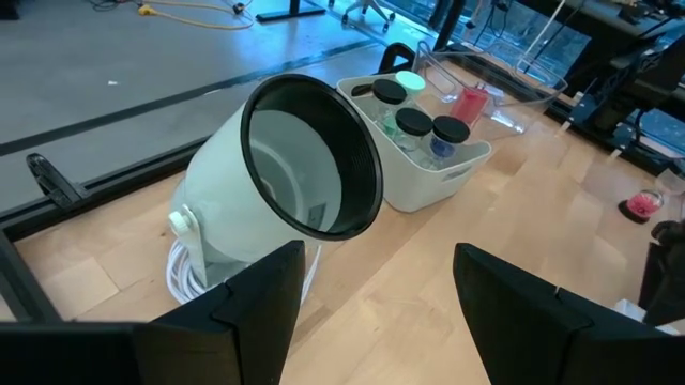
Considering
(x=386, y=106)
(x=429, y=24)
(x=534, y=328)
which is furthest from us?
(x=429, y=24)

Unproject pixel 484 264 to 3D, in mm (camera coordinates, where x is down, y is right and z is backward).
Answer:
(17, 35, -88)

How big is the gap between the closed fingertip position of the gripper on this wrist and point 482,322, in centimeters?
3.6

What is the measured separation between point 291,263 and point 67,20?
2.782m

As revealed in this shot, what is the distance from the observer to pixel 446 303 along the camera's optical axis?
0.365 metres

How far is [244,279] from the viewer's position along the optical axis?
0.076 meters

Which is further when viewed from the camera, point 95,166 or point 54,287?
point 95,166

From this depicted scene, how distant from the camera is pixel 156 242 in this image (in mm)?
334

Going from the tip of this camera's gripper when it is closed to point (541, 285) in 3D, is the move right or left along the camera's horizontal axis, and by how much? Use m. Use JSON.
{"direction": "right", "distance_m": 0.033}

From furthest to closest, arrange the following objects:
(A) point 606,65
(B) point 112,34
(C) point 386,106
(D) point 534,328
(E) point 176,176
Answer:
(B) point 112,34 > (A) point 606,65 > (C) point 386,106 > (E) point 176,176 > (D) point 534,328

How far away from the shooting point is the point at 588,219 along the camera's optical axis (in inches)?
20.65

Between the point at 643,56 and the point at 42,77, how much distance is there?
7.523ft

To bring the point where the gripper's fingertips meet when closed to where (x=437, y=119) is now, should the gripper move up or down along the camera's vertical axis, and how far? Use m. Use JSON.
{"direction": "up", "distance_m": 0.112}

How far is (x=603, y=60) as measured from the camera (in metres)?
0.954

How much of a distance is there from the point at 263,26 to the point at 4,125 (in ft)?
5.780

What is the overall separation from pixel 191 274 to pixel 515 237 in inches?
15.54

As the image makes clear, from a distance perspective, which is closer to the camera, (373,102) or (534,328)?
(534,328)

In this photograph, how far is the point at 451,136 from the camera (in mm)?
399

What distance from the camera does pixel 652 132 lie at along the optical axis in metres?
0.806

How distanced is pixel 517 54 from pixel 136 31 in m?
2.213

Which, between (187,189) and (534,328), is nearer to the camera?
(534,328)

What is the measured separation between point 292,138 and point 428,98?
45.7 cm

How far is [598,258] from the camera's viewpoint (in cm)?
47.0

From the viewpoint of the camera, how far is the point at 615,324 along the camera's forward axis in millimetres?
59

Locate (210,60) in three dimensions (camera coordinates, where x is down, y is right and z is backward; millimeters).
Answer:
(-838, -837, -2129)

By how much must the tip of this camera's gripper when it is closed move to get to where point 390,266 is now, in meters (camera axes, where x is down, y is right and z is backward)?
(0.059, 0.039, -0.271)

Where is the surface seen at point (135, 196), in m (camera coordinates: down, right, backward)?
(0.000, -0.222, -0.362)
